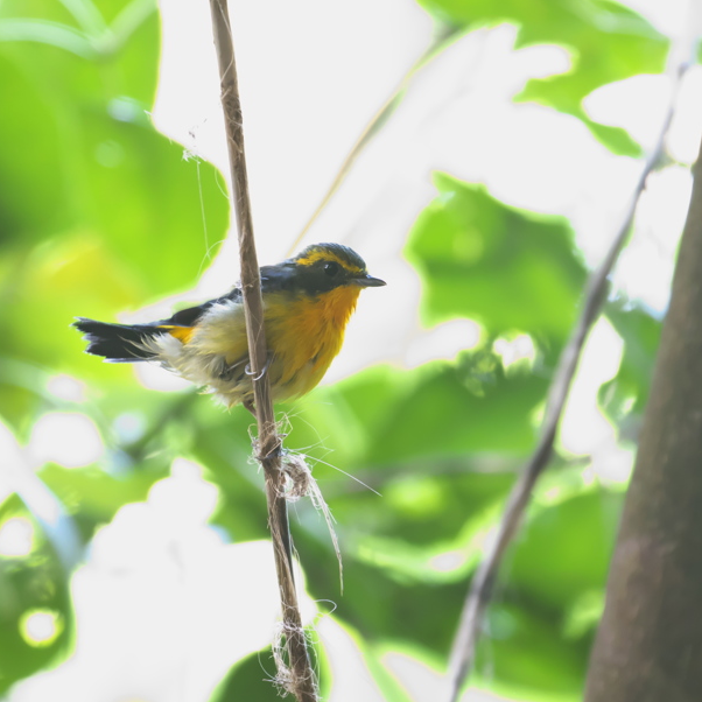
Of point <542, 545> and the small perched bird at <222, 334>, the more distant from the viewpoint is point <542, 545>.
From the viewpoint, the green leaf at <536, 20> is farther than point <693, 446> by approximately 0.183 metres.
The photo places the thin branch at <380, 121> at a depth of 0.547 metres.
Point <110, 135> lies at roughly 0.545 metres from the camera.
